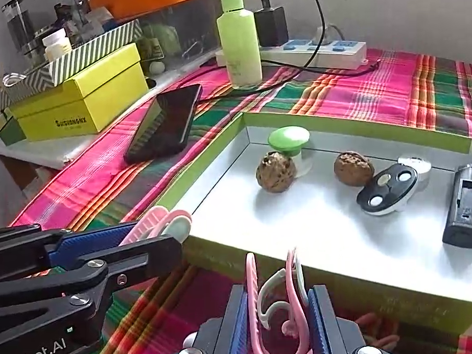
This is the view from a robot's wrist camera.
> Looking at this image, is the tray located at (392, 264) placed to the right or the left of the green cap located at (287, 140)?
Right.
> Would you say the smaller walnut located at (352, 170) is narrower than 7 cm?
Yes.
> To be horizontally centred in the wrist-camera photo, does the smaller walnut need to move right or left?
Left.
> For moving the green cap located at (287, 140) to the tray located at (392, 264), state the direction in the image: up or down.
Down.
